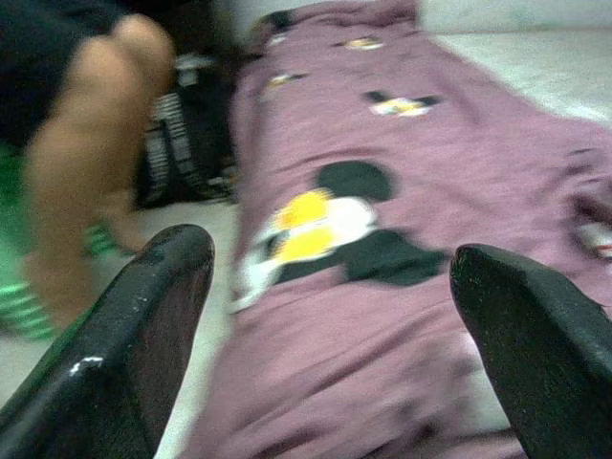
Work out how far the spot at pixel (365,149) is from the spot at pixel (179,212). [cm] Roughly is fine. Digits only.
77
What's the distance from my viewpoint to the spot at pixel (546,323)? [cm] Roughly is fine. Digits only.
6
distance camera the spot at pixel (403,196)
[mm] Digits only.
436
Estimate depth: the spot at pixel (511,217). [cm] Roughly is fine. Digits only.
38
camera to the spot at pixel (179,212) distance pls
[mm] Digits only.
1139
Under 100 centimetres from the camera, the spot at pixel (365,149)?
yes
